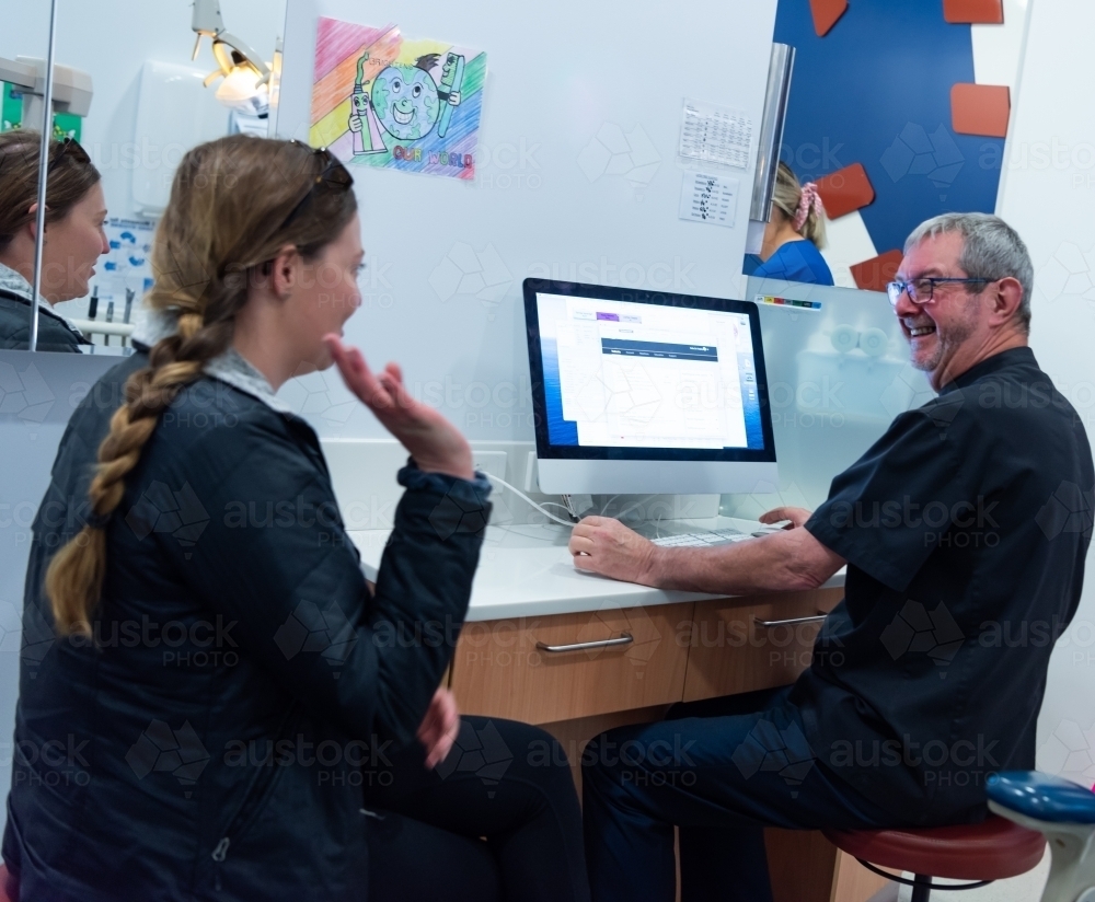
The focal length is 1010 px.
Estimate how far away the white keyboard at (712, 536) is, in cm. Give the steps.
Endpoints: (655, 543), (783, 529)
Actual size ≈ 24.9 cm
Size in pixels = √((783 - 655)² + (543 - 529)²) = 129 px
Distance = focal length × actual size / size in pixels = 1010 × 24.9 / 129 = 195.0 cm
